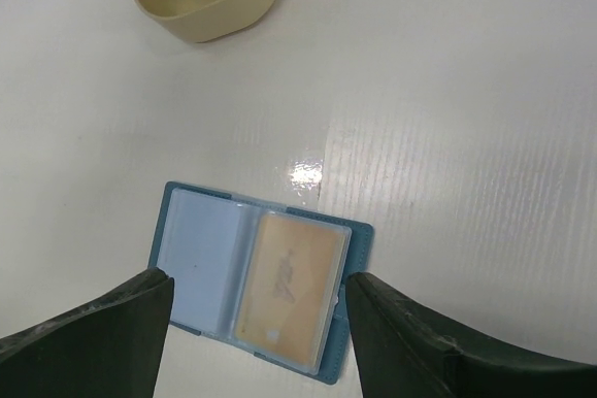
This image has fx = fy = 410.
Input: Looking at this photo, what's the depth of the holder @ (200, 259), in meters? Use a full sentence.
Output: Relative to the camera, the holder @ (200, 259) sits at a depth of 0.294 m.
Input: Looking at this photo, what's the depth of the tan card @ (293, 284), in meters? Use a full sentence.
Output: Relative to the camera, the tan card @ (293, 284) sits at a depth of 0.264 m.
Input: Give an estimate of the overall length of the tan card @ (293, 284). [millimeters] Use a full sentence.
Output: The longest side of the tan card @ (293, 284) is approximately 93 mm.
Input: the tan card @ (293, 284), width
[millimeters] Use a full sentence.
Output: The estimated width of the tan card @ (293, 284) is 62 mm.
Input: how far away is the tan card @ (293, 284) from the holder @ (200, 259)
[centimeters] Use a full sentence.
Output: The tan card @ (293, 284) lies at a distance from the holder @ (200, 259) of about 7.3 cm.
